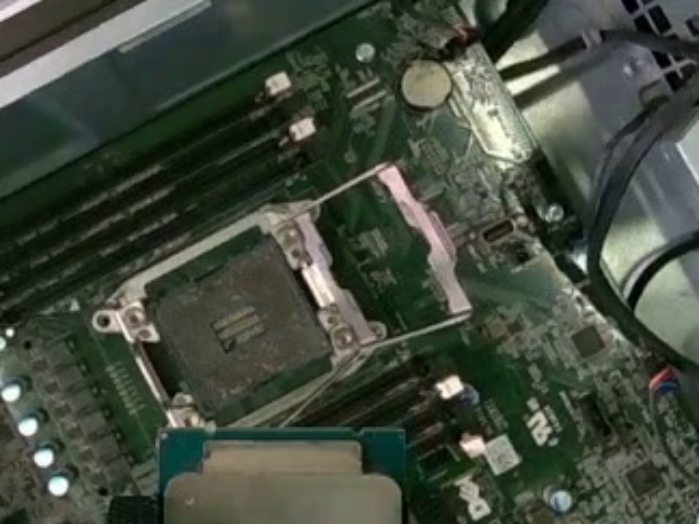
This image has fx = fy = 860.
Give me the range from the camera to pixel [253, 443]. Somewhere near 15.9 centimeters.
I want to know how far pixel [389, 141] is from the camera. 35.4 centimeters or so.
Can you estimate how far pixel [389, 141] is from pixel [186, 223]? I'd say 8.9 centimeters.
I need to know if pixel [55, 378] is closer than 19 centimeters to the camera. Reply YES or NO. NO
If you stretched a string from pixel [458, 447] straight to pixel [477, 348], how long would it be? Best guess: 4.1 centimeters.
